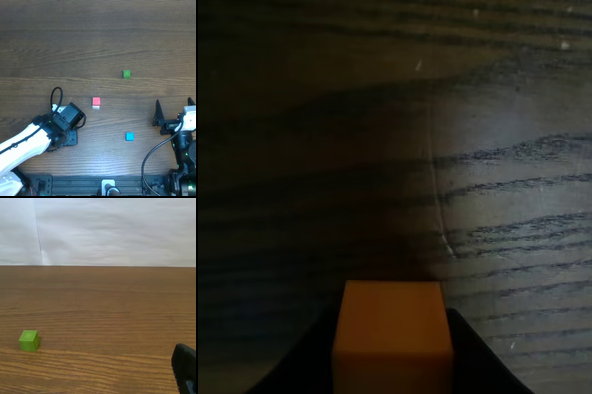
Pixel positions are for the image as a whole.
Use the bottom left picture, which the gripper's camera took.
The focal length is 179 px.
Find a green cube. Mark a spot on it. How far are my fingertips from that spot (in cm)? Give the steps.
Where the fingertips would meet: pixel (84, 352), depth ≈ 9.9 cm
Green cube: pixel (29, 340), depth ≈ 31.0 cm
Ahead = object depth - fingertip depth = 31.0 - 9.9 = 21.1 cm
Right of the fingertips ≈ -9.6 cm
Down from the fingertips ≈ 4.3 cm
Distance = √(ahead² + right² + down²) = √(21.1² + (-9.6)² + 4.3²) = 23.6 cm
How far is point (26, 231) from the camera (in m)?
0.597
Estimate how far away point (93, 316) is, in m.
0.397
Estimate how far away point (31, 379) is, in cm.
27.1
